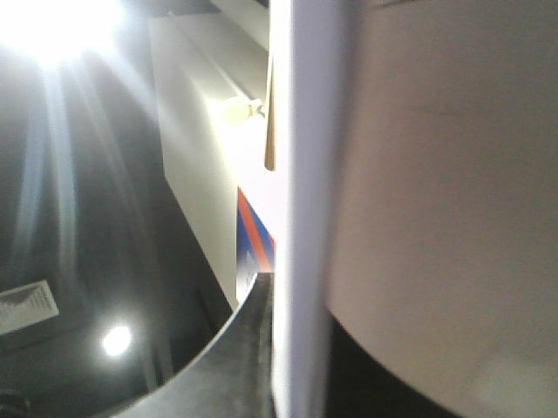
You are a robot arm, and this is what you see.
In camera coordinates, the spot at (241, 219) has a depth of 1234 mm.
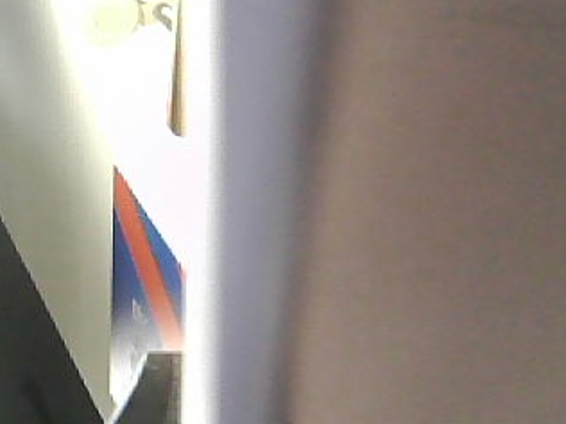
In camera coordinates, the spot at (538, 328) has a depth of 273 mm.
